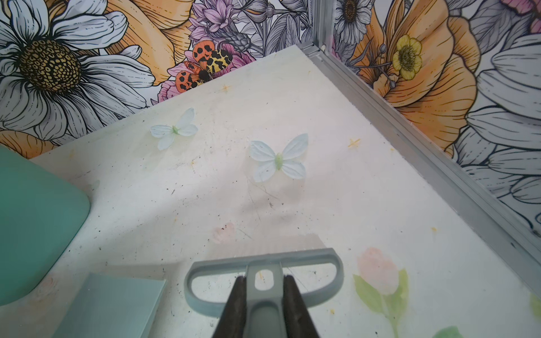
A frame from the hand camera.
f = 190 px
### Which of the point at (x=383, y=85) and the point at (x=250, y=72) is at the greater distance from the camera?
point at (x=250, y=72)

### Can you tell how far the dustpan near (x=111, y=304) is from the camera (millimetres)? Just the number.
255

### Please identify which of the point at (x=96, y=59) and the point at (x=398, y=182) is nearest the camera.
point at (x=398, y=182)

